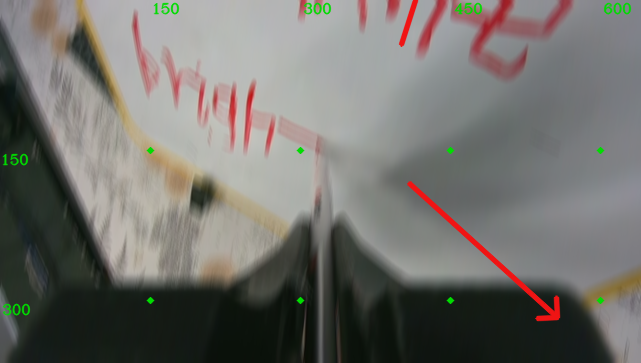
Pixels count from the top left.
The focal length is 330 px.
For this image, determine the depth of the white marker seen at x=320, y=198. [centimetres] Approx. 14.8 cm
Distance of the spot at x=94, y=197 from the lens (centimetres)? Approx. 34.7 cm
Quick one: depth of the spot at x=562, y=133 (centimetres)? Approx. 11.7 cm
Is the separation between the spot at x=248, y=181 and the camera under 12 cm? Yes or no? No
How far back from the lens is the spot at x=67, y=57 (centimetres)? Approx. 35.9 cm
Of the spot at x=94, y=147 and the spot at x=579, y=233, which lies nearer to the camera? The spot at x=579, y=233
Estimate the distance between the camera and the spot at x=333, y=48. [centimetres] Approx. 14.2 cm
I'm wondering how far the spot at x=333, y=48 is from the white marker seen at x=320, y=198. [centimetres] Approx. 6.6 cm
